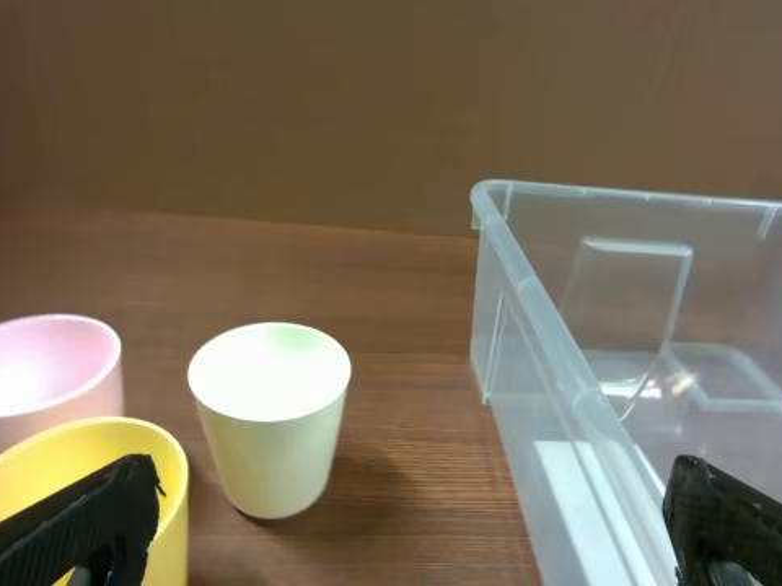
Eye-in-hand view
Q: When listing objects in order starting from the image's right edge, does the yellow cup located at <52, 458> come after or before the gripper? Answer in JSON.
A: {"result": "after"}
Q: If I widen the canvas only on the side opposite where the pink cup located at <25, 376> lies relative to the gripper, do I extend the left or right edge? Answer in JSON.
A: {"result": "right"}
